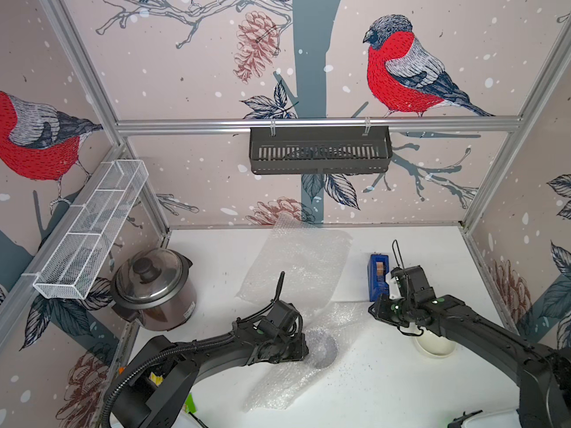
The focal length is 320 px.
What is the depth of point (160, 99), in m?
0.91
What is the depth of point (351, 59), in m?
0.85
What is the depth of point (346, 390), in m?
0.85
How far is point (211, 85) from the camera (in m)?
0.88
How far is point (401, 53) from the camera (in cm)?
83.7
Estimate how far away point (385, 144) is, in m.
0.94
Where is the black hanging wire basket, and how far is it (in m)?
(288, 152), 1.083 m
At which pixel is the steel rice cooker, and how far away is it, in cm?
(153, 288), 85.6 cm
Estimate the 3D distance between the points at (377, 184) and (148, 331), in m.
0.90
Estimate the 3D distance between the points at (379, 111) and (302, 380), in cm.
79.1
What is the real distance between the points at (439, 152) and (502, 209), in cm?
29.2
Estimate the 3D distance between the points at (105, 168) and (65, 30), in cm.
32.1
